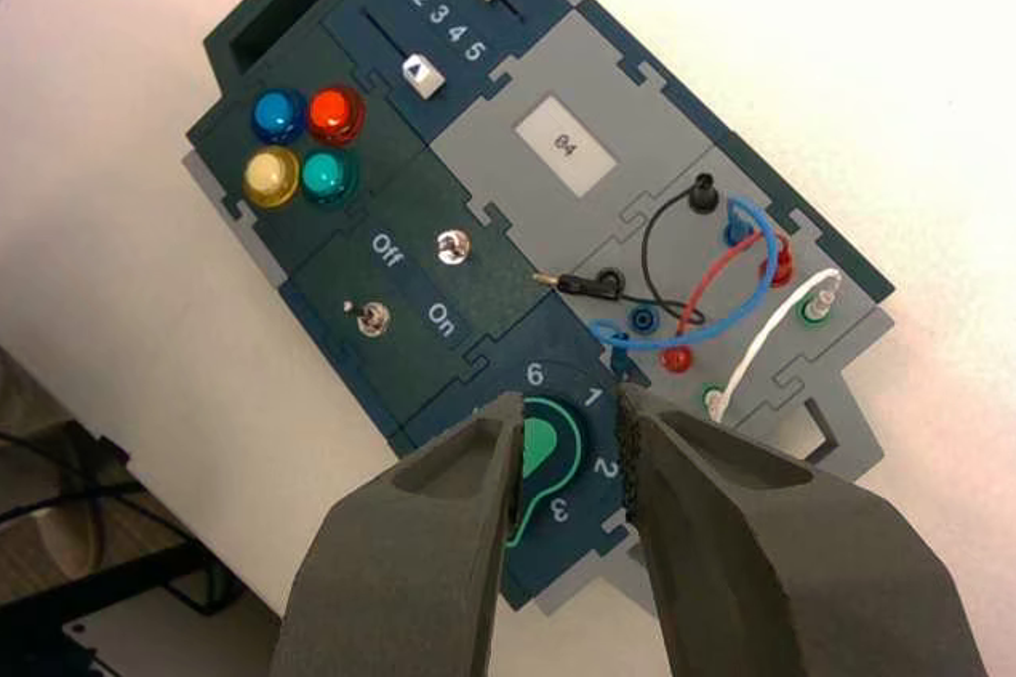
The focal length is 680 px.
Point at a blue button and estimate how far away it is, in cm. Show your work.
Position in the image: (279, 109)
Opposite edges: (278, 90), (278, 143)
Size in pixels = 143 − 90 = 53 px
Physical size ≈ 2.8 cm
Distance = focal length × physical size ÷ size in pixels = 680 × 2.8 ÷ 53 = 35.9 cm
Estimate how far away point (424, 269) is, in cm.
33.7
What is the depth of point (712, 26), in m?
0.405
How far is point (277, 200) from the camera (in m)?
0.359
